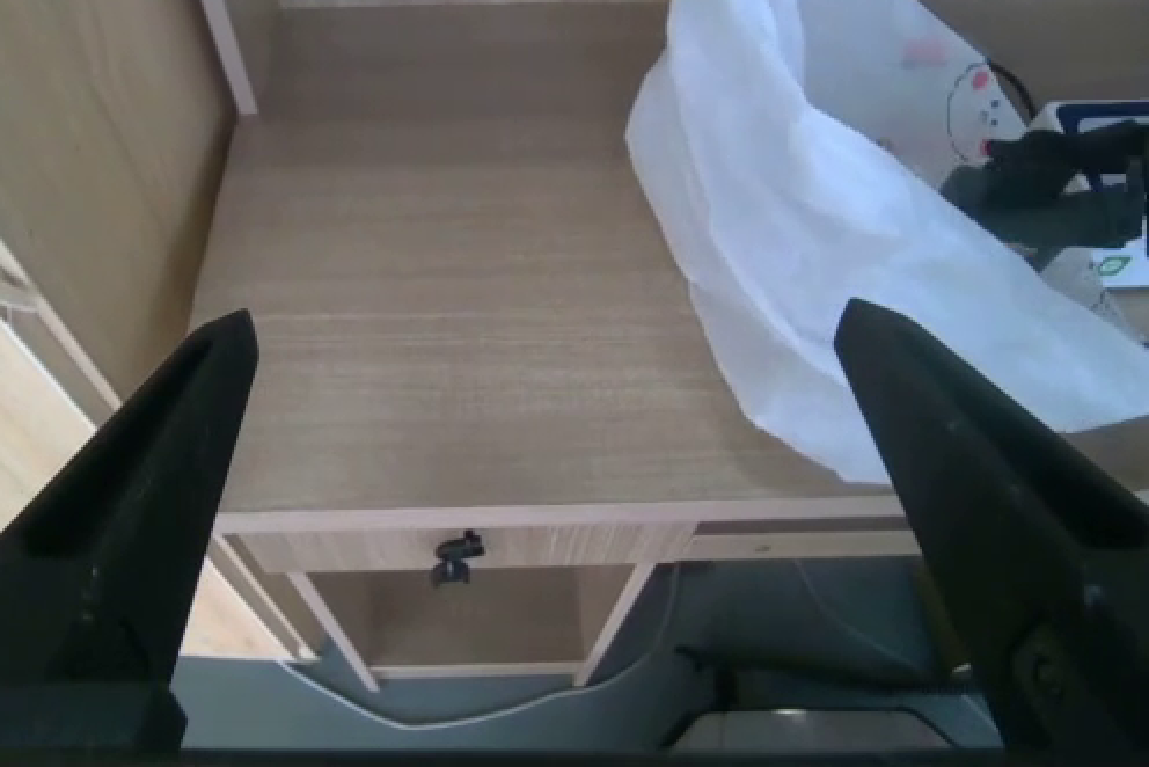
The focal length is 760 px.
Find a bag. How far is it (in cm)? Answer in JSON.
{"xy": [767, 56], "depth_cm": 39.7}
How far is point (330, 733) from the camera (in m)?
1.011
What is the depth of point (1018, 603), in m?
0.086
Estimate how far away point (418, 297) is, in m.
0.486
